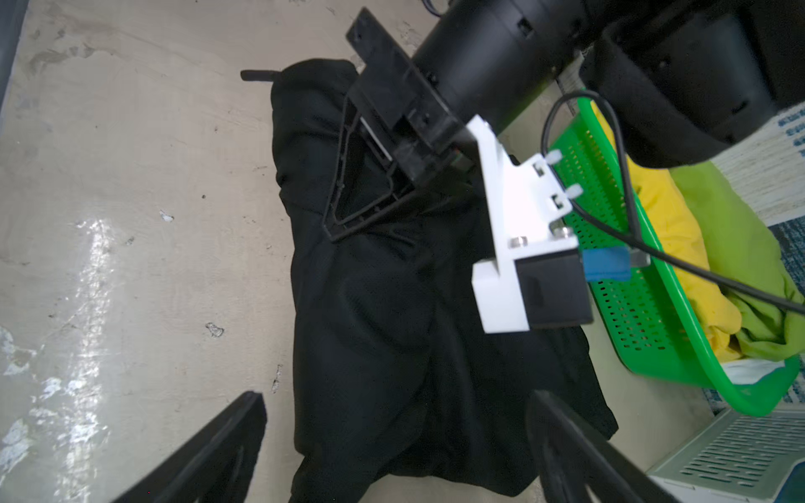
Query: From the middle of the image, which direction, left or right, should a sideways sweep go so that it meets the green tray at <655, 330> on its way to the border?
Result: right
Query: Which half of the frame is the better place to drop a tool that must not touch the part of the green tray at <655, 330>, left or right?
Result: left
